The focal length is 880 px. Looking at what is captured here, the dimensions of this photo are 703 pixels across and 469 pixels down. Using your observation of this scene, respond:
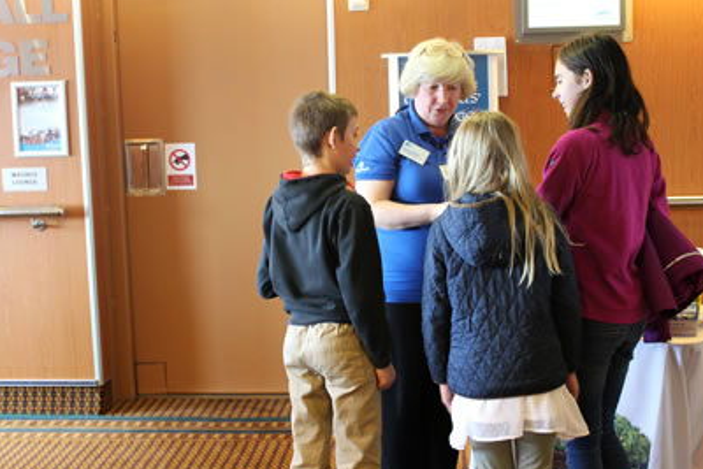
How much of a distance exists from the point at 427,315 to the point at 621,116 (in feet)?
2.42

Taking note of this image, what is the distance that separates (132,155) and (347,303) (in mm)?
2444

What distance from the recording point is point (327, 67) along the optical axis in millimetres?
4238

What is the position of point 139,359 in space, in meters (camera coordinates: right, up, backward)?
(-1.09, -0.64, -4.55)

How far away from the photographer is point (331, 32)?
13.3 ft

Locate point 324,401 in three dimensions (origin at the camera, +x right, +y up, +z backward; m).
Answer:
(-0.08, -0.47, -2.45)

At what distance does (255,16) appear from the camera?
426 centimetres

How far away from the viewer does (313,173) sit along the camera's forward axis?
7.79 ft

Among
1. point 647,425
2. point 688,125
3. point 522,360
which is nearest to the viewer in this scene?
point 522,360

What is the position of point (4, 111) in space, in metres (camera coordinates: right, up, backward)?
(-1.65, 0.59, -4.24)

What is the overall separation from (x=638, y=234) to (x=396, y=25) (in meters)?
1.99

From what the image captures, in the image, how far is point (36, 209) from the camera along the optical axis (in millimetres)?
4205

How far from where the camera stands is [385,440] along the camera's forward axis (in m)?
2.90

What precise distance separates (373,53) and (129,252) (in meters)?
1.60

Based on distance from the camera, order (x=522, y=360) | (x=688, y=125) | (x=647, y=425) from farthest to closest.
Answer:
1. (x=688, y=125)
2. (x=647, y=425)
3. (x=522, y=360)

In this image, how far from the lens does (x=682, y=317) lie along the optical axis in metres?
2.69

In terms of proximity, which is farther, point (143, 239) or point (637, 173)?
point (143, 239)

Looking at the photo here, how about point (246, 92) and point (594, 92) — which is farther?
point (246, 92)

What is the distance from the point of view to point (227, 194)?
438cm

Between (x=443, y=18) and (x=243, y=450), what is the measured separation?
2.12 m

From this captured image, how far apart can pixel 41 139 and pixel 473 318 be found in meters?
2.79

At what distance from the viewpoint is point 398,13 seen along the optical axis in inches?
158

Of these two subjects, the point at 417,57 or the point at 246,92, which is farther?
the point at 246,92
